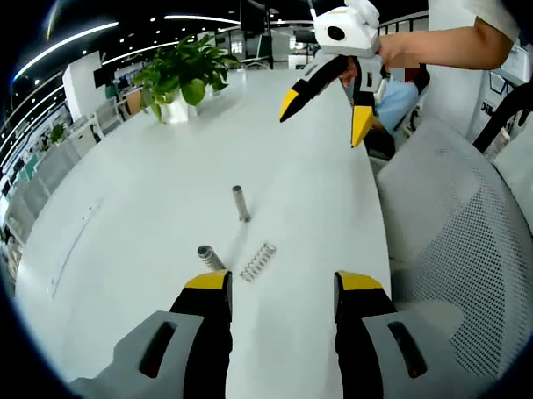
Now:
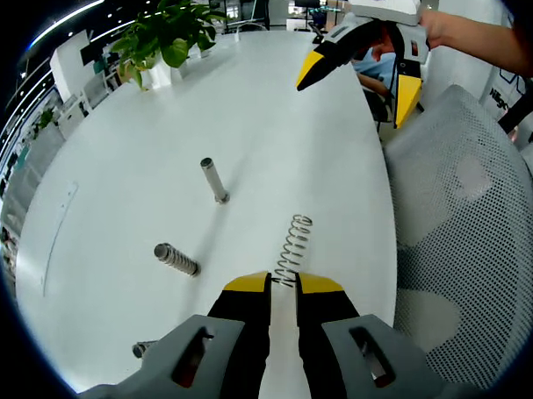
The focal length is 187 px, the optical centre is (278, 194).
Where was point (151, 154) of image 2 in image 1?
[177, 181]
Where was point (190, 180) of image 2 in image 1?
[216, 204]
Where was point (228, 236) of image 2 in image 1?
[252, 247]
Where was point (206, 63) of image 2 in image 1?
[218, 101]
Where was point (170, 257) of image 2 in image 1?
[210, 256]
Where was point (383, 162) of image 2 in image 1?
[374, 186]
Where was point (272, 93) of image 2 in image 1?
[281, 132]
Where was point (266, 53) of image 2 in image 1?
[272, 92]
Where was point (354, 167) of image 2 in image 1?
[351, 193]
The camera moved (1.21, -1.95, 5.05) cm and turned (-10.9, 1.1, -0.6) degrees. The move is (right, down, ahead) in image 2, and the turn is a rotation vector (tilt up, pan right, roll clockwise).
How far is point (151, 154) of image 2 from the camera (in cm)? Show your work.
Same point in image 1: (177, 181)
Lens distortion: too large to triangulate
Depth ~ 24.9 cm
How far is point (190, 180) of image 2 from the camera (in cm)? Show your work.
Same point in image 1: (216, 204)
Lens distortion: too large to triangulate
Depth ~ 21.7 cm
